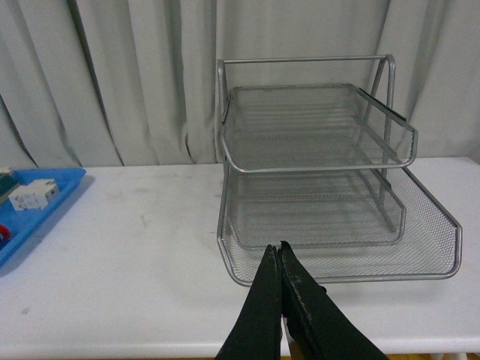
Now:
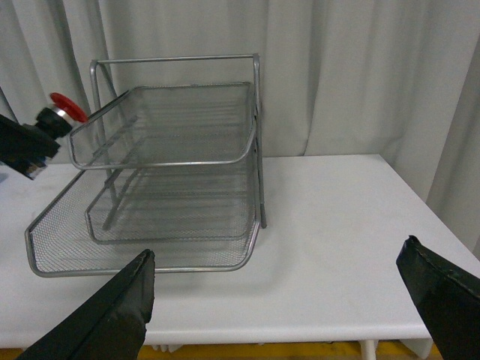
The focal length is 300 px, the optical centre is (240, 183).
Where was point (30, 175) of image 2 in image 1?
moved
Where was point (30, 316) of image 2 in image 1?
[26, 326]
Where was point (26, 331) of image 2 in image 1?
[22, 343]
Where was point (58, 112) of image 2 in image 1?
moved
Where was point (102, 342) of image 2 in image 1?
on the gripper
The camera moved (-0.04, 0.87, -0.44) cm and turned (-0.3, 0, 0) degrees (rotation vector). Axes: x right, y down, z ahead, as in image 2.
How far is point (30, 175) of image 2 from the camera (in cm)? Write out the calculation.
In image 1: it moved, so can't triangulate
Depth by eye ≈ 28.9 cm
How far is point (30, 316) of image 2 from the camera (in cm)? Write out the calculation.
In image 1: (26, 326)
Lens distortion: small
Without the rotation = (26, 326) rotated by (0.3, 0, 0) degrees = (27, 324)
Shift in y = 324 − 316 = 8 px, too small to triangulate
Depth by eye ≈ 38.2 cm
